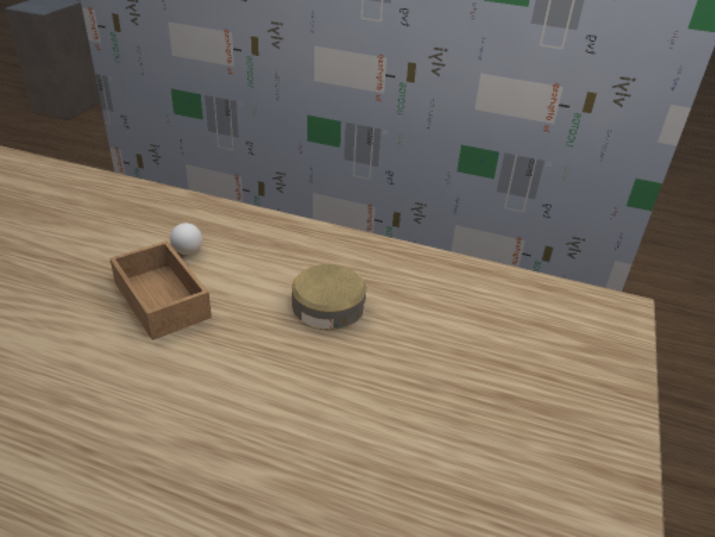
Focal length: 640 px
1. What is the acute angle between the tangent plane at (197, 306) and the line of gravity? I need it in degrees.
0
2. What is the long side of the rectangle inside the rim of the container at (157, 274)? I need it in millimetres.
108
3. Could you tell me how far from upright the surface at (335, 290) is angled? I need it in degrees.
90
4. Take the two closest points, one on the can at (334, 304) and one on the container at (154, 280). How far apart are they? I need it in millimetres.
91
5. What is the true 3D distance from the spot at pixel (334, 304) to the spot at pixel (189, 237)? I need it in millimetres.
221
